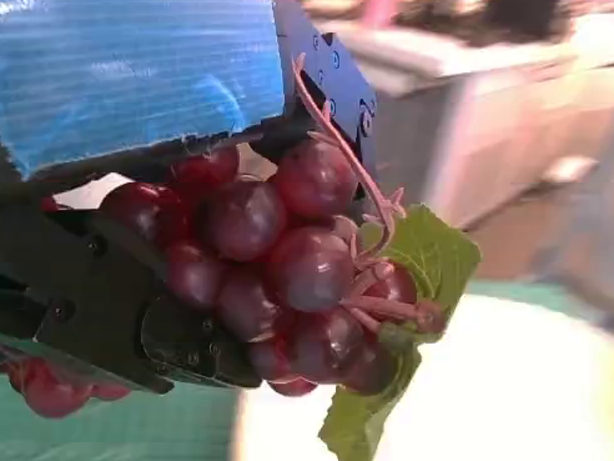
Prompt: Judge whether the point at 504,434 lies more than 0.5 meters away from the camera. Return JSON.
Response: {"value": false}

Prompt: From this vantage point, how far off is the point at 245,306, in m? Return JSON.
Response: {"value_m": 0.096}

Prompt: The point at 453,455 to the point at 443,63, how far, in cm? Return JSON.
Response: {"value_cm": 119.7}

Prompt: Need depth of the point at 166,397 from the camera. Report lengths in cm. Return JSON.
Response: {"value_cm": 28.6}

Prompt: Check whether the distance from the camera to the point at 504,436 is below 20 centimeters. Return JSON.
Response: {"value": false}

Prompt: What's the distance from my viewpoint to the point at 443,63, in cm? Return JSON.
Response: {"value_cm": 129.5}

